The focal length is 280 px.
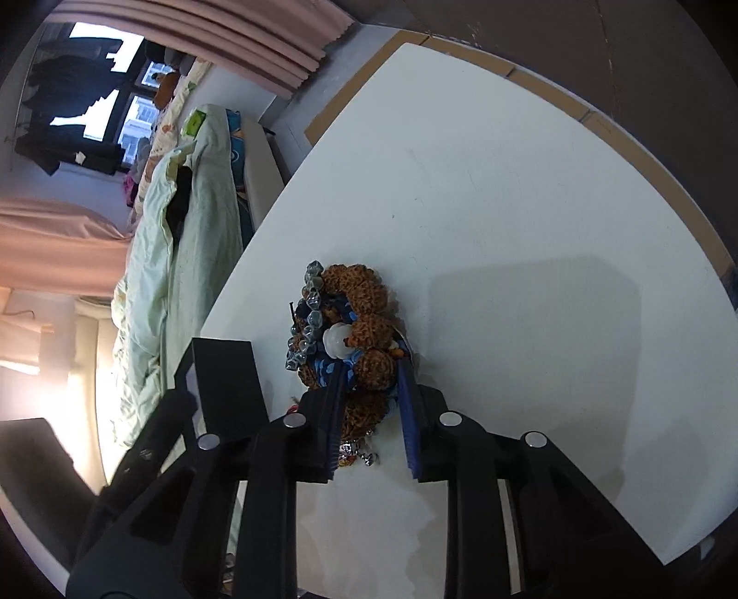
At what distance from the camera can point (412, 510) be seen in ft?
0.398

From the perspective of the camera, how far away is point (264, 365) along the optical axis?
0.232 meters

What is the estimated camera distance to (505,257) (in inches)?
4.36

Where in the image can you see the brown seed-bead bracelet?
(369, 323)

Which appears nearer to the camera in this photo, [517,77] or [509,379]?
[509,379]

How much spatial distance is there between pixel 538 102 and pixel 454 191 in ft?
0.227

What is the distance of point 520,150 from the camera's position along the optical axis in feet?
0.350

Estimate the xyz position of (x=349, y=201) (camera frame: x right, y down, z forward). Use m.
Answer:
(-0.014, -0.063, 0.183)

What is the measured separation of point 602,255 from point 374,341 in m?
0.105

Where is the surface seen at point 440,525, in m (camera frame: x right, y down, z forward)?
(0.036, 0.120, 0.109)

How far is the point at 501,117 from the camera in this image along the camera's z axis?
4.45 inches

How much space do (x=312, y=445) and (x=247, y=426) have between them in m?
0.173

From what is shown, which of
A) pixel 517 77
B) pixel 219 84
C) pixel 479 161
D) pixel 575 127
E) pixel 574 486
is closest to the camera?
pixel 574 486

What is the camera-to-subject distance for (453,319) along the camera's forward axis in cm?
12.5

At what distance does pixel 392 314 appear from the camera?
0.149 meters

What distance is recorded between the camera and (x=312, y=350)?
15.6cm

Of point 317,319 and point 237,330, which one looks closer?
point 317,319

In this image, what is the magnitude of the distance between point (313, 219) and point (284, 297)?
0.217 feet
